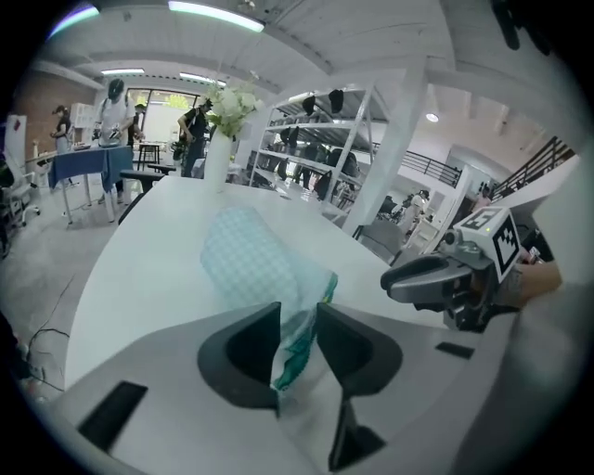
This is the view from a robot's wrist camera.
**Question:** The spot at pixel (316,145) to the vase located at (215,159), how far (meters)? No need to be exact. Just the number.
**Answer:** 1.49

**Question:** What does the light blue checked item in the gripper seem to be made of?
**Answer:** It seems to be made of soft fabric.

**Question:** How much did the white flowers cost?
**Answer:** Can't tell from the photo.

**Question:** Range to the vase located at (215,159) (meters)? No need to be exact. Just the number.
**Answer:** 0.34

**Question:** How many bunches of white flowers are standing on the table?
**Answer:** Just one.

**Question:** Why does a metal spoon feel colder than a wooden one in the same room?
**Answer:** Metal conducts heat away from your hand faster than wood does.

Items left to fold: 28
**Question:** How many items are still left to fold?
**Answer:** 28 items.

